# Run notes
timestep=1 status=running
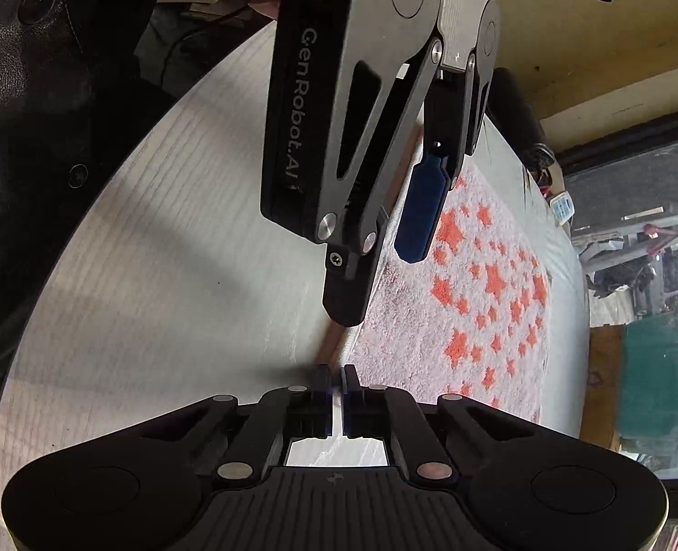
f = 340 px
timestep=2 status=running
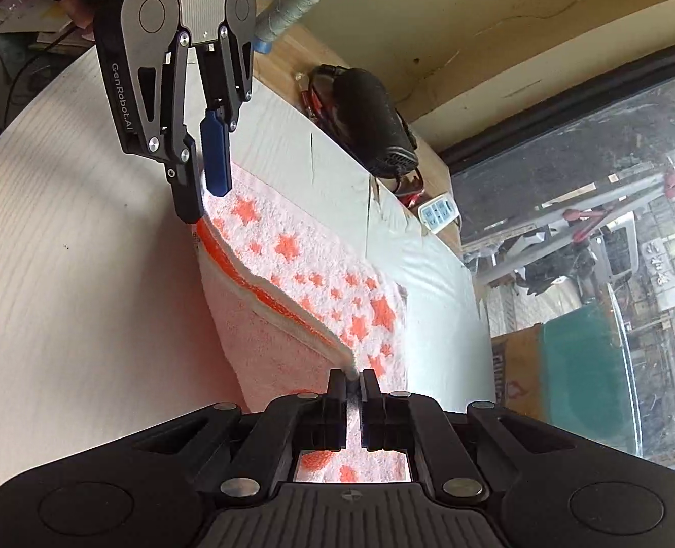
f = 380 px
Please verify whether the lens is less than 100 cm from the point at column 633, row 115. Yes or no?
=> Yes.
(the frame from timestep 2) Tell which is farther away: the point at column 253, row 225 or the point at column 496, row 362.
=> The point at column 496, row 362.
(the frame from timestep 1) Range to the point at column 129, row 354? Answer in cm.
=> 10.8 cm.
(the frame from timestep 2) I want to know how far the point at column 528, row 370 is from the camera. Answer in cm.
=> 64.9 cm.
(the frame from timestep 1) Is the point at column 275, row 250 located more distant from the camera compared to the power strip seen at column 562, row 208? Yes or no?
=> No.
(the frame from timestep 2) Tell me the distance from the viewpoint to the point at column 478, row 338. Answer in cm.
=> 55.2 cm.
